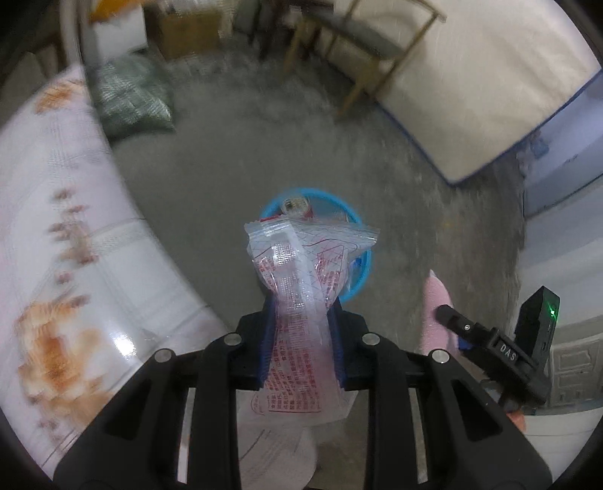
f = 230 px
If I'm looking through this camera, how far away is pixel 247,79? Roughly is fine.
35 in
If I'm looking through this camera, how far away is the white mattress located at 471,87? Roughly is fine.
27 in
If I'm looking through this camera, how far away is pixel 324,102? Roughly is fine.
38 in
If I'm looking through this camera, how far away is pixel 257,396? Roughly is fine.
4 in
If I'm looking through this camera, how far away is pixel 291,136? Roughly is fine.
33 in
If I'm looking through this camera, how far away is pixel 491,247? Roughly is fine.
44 in
